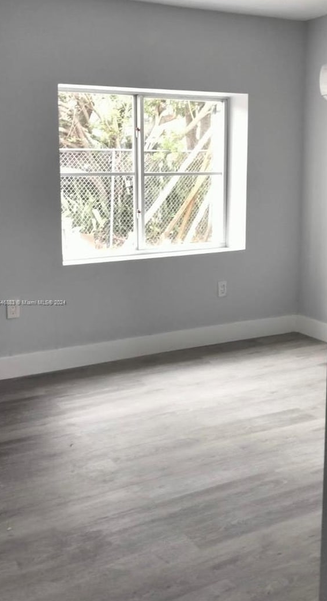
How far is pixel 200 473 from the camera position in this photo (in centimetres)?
296

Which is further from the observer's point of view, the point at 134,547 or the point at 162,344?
the point at 162,344

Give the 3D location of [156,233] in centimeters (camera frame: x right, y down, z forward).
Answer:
(-5, -49, 489)

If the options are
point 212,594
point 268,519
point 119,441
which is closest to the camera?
point 212,594

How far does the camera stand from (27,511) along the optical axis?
2.64 metres

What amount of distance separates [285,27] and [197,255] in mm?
1815

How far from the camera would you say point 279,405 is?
377 cm

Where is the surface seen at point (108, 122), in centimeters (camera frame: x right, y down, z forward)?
(-38, -122, 457)

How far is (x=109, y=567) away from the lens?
2.26m

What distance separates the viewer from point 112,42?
430cm

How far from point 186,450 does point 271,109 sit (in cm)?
291

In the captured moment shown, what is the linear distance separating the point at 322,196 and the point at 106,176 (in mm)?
1674

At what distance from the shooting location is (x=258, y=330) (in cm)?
525

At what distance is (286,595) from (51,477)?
3.98 ft

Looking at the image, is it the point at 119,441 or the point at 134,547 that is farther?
the point at 119,441

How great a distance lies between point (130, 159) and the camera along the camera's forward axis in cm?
470

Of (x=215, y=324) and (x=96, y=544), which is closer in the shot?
(x=96, y=544)

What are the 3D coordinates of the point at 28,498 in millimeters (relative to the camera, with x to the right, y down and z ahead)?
(-552, 812, 2740)

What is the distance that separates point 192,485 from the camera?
2.85 meters

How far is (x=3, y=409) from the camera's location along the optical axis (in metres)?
3.73

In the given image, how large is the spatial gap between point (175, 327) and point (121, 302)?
1.60 feet

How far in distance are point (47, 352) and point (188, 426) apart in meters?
1.31

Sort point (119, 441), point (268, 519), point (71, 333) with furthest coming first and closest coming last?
point (71, 333)
point (119, 441)
point (268, 519)
